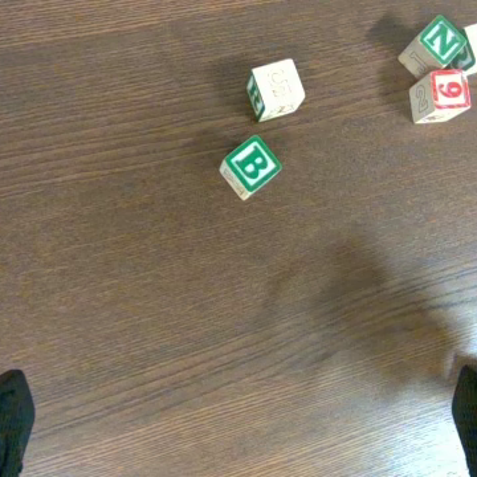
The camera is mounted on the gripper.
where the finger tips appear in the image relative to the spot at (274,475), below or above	above
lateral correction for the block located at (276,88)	right by 21 millimeters
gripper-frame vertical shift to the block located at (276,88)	up by 35 millimeters
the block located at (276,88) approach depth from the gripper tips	243 millimeters
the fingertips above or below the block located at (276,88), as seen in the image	below
